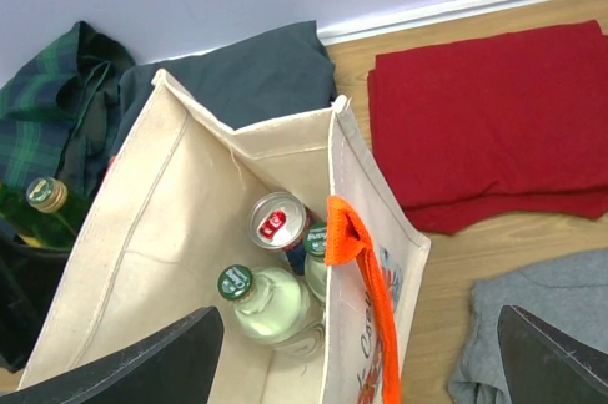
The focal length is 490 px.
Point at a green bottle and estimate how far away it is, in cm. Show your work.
Pixel: (50, 196)
Edges: (50, 214), (68, 189)
Size in the image = sqrt((68 - 50)**2 + (214 - 189)**2) = 31 px
Physical size ~ 2.5 cm
Depth = focal length * physical size / size in the image = 490 * 2.5 / 31 = 39.5 cm
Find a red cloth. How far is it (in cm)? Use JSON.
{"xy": [507, 121], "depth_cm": 53.1}
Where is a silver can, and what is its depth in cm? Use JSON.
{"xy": [280, 217], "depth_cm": 40.8}
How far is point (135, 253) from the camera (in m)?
0.32
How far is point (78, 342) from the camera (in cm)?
29.0
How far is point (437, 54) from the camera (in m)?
0.58
